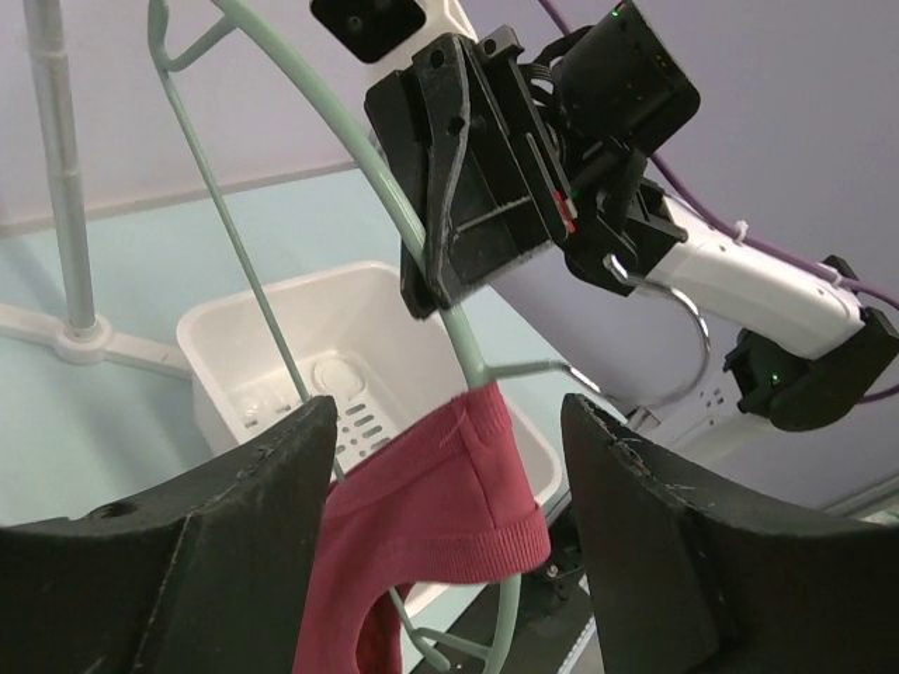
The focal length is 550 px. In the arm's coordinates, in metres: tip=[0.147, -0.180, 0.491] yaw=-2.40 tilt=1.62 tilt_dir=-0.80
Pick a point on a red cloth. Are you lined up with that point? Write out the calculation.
Red cloth: pixel (443, 506)
Where the gripper would land, going straight down: (331, 569)
Offset right in the image ≈ 0.028 m
Offset up in the image ≈ 0.008 m
Image right, in the arm's axes = (cos(yaw), sin(yaw)) = (cos(-2.40), sin(-2.40)) = (-0.737, -0.675)
Image up, in the arm's axes = (-sin(yaw), cos(yaw)) = (0.675, -0.737)
Move = offset right × image right + offset up × image up = 0.028 × (-0.737, -0.675) + 0.008 × (0.675, -0.737) = (-0.015, -0.025) m
Goal = tip + move = (0.147, -0.180) + (-0.015, -0.025) = (0.132, -0.205) m
Distance to move = √((-0.015)² + (-0.025)²) = 0.029 m
Lined up (within 0.02 m)? 0.029 ≥ 0.02, so no
